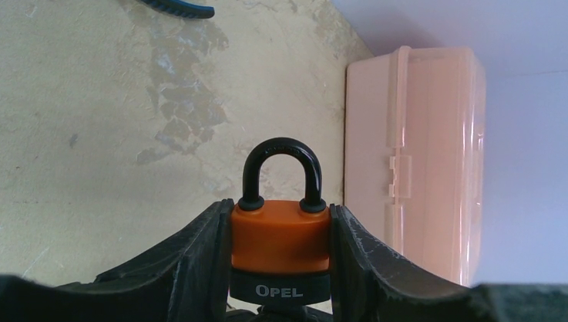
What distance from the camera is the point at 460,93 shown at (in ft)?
1.584

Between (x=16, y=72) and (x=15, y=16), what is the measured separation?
0.037 m

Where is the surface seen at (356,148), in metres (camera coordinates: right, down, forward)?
(0.131, -0.022, 0.590)

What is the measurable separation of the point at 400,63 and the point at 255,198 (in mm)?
469

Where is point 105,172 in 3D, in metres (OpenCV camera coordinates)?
(-0.147, 0.009, 0.281)

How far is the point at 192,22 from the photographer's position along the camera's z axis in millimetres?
340

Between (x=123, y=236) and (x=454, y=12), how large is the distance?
0.578 meters

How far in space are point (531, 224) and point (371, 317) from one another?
2.378 feet

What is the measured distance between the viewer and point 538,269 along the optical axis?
0.596m

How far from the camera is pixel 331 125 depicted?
57.5cm

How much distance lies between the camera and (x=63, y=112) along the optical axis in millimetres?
255

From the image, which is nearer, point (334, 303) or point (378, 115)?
point (334, 303)

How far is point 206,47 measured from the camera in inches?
14.02

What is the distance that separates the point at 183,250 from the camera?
0.090 m

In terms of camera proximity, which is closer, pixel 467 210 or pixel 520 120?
pixel 467 210

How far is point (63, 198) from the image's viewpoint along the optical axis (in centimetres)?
25.8

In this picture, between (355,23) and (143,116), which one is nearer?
(143,116)

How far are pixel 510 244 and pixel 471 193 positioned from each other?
0.225m

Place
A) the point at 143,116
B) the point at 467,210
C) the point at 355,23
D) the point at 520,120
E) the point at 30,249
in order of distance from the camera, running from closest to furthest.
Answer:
the point at 30,249 < the point at 143,116 < the point at 467,210 < the point at 355,23 < the point at 520,120

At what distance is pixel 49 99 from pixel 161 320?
9.63 inches

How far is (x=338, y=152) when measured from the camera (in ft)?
1.970

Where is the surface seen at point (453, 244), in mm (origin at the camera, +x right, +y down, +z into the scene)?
(263, 129, 500)

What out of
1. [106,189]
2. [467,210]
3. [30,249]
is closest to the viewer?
[30,249]
